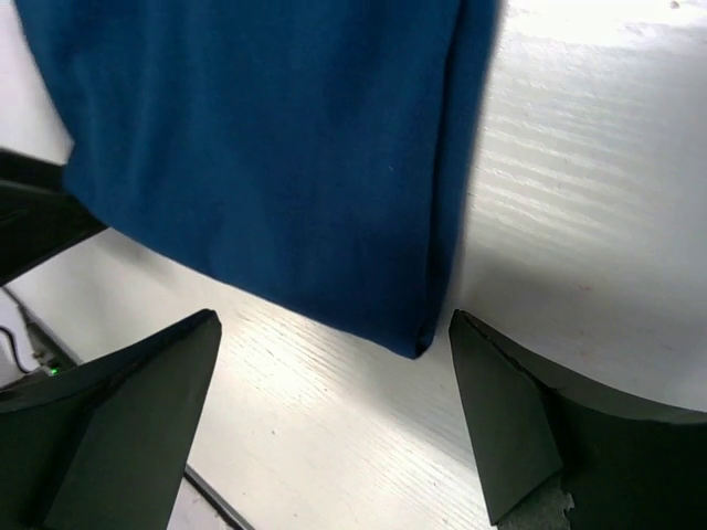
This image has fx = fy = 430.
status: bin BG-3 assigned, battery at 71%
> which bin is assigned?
bin BG-3
> What's the distance from my viewpoint to the worktop at pixel 574,188? Report lengths in m. Number only.
0.110
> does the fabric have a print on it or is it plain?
it looks plain, with no print showing.
> Let me check the distance from the spot at pixel 276,155 to pixel 116,448. Report lengths in m. Number only.
0.111
> What's the range from the camera to the spot at pixel 276,155? Report lengths in m. Number only.
0.161
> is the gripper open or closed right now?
it's open, with a wide gap between the two dark fingers.
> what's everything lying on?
a pale, shiny flat surface
